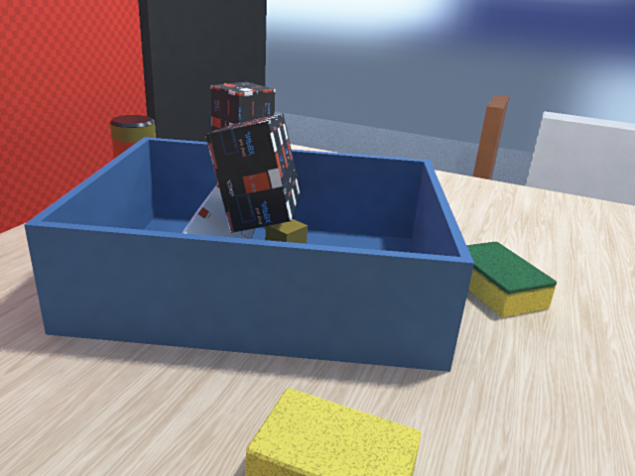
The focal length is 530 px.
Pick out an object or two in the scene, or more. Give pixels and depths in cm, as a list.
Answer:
- sponge [508, 281]: 60.5 cm
- box [255, 173]: 51.2 cm

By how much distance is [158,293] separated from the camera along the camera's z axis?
0.495 m

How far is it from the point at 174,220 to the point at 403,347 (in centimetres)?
42.0

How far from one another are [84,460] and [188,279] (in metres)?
0.167

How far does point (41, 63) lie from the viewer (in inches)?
39.87

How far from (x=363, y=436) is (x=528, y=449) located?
0.151 m

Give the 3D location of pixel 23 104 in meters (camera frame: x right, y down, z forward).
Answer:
(-0.553, -0.251, 0.996)

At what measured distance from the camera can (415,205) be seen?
751 mm

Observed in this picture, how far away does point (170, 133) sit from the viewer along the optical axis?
1726mm

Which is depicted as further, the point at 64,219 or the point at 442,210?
the point at 442,210

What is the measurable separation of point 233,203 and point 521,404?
12.86 inches

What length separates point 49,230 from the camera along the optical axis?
47.4 centimetres

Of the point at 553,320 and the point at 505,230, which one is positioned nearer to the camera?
the point at 553,320

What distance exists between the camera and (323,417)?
0.394 metres

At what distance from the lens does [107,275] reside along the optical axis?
0.490m

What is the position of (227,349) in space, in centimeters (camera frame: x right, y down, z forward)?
(-8.8, 10.9, 51.9)

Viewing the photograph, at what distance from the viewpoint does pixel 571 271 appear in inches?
28.32
